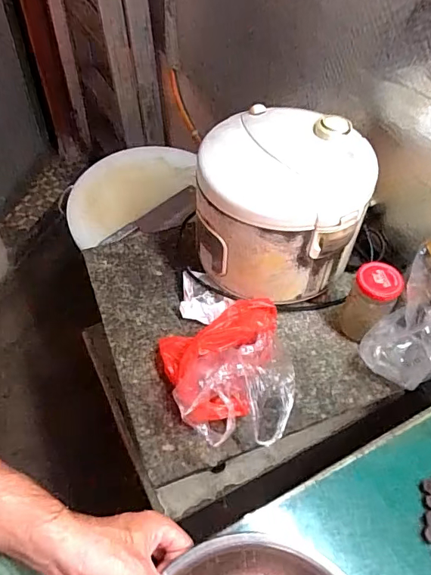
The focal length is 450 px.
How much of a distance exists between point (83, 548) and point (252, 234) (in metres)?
0.408

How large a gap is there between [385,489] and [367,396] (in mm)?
133

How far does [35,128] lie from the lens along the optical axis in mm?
1864

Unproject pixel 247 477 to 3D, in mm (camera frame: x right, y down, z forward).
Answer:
(55, 322, 767)

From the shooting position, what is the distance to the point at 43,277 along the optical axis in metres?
1.795

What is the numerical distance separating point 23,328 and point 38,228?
0.431m

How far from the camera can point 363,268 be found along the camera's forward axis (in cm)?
64.9

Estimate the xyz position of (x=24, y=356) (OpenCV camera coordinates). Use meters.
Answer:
(-0.666, 0.241, 1.573)

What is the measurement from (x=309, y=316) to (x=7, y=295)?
1354 millimetres

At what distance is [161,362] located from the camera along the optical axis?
67.5 centimetres

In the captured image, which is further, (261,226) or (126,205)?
(126,205)

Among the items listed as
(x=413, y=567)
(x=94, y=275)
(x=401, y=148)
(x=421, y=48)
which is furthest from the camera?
(x=94, y=275)

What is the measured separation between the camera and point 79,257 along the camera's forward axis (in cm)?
186.3

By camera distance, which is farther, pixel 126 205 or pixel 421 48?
pixel 126 205

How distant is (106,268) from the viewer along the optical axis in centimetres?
80.2

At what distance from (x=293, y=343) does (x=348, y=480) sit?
217mm

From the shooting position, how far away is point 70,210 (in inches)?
39.28

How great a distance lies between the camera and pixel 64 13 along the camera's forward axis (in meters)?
1.471

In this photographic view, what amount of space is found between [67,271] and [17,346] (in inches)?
14.27

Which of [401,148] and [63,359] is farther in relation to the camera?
[63,359]

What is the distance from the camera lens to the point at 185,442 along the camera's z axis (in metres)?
0.609

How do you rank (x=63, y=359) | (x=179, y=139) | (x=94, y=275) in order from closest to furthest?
(x=94, y=275) → (x=179, y=139) → (x=63, y=359)

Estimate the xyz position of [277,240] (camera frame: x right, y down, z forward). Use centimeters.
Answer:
(8.4, -6.4, 61.5)
